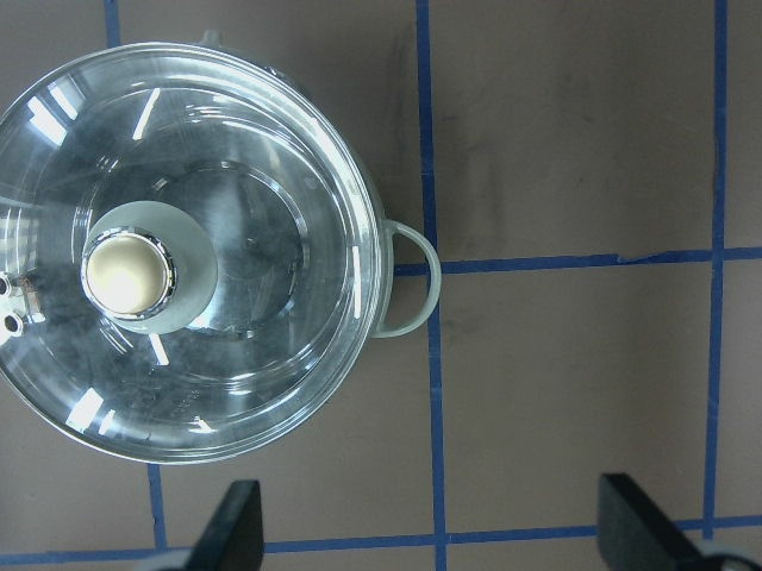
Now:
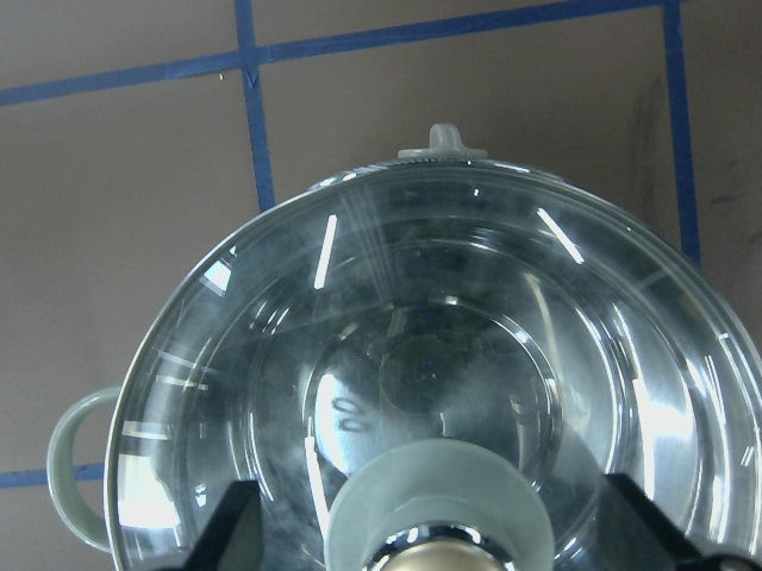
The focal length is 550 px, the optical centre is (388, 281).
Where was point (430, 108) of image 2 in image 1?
[243, 30]
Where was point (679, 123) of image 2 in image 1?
[423, 59]
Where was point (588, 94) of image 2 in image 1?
[360, 31]
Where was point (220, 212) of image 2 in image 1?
hidden
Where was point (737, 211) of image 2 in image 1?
[461, 127]
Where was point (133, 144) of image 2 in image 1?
[15, 37]
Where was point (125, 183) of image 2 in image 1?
[8, 67]
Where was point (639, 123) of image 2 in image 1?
[395, 56]
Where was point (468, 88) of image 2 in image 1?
[272, 18]
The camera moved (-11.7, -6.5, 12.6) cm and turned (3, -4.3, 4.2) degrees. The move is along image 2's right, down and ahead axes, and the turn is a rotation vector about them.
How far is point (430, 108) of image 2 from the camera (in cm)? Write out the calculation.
Match in image 1: (243, 30)
Lens distortion: small
Corrected for the turn = (243, 30) rotated by (-3, 4.3, -4.2) degrees = (273, 77)
Parallax in x = 273 - 430 = -157 px
Pixels from centre = 273 - 388 = -115 px
Depth = (focal length × move right - pixels from centre × move ahead) / parallax = (550 × (-11.7) - (-115) × 12.6) / (-157) = (-6435 - (-1449)) / (-157) = -4986 / (-157) = 31.8 cm
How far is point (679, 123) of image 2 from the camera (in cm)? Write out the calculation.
Match in image 1: (423, 59)
Lens distortion: small
Corrected for the turn = (423, 59) rotated by (-3, 4.3, -4.2) degrees = (448, 87)
Parallax in x = 448 - 679 = -231 px
Pixels from centre = 448 - 388 = 60 px
Depth = (focal length × move right - pixels from centre × move ahead) / parallax = (550 × (-11.7) - 60 × 12.6) / (-231) = (-6435 - 756) / (-231) = -7191 / (-231) = 31.1 cm
